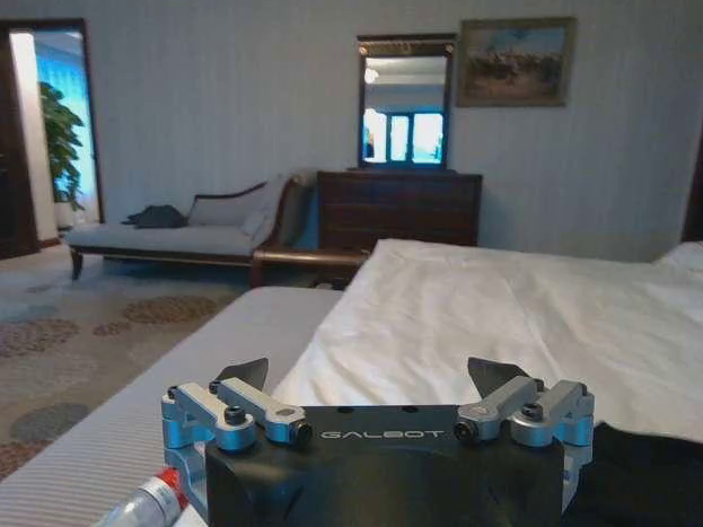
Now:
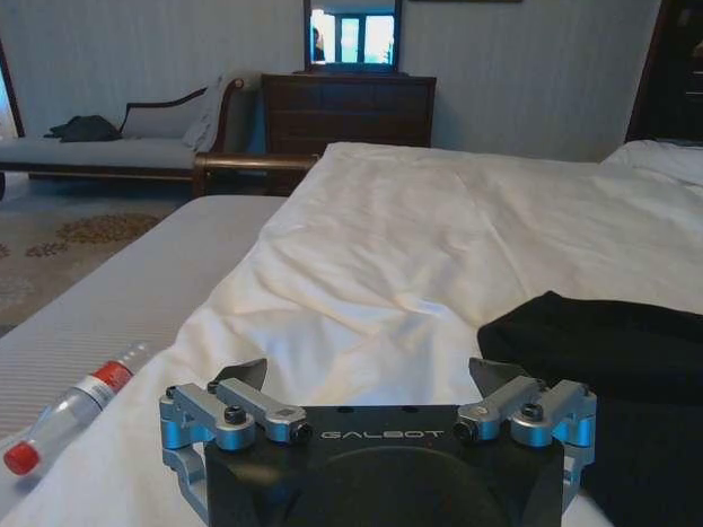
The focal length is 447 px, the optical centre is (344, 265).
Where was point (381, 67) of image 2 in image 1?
[430, 165]
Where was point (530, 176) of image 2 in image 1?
[580, 282]
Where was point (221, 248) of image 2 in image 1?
[275, 343]
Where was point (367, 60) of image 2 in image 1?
[416, 158]
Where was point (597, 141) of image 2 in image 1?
[651, 235]
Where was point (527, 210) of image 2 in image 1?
[577, 322]
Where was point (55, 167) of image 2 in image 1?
[127, 251]
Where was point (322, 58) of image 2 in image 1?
[372, 154]
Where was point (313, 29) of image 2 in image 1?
[365, 129]
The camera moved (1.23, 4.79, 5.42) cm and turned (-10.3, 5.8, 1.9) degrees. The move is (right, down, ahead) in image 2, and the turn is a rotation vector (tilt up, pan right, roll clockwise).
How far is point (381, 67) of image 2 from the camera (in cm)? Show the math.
Same point in image 1: (430, 165)
Lens distortion: small
Without the rotation = (430, 165) rotated by (10.3, -5.8, -1.9) degrees = (383, 76)
Parallax in y = 76 - 67 = 9 px, too small to triangulate
Estimated depth: about 323.6 cm
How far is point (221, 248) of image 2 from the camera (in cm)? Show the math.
Same point in image 1: (275, 343)
Lens distortion: small
Without the rotation = (275, 343) rotated by (10.3, -5.8, -1.9) degrees = (230, 266)
Parallax in y = 266 - 248 = 18 px
Pixels from centre = 266 - 265 = 1 px
Depth = (focal length * move down - pixels from centre * move ahead) / parallax = (447 * 4.79 - 1 * 5.42) / 18 = (2141.13 - 5.42) / 18 = 2135.71 / 18 = 118.7 cm
